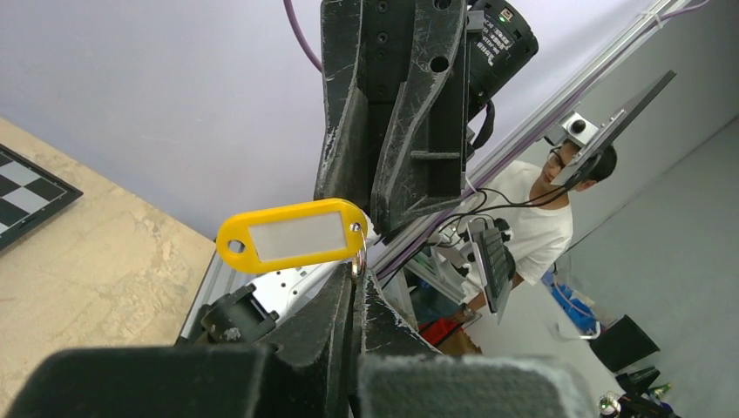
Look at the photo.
farther from lens, the spot at pixel (388, 27) or the spot at pixel (668, 375)	The spot at pixel (668, 375).
true distance the spot at pixel (668, 375) to the spot at pixel (695, 326)	1ft.
the spot at pixel (388, 27) to the spot at pixel (655, 361) dist	9ft.
sensor-to-spot at pixel (695, 326) distance	7ft.
camera-nearest of the spot at pixel (570, 281) and the spot at pixel (349, 320)	The spot at pixel (349, 320).
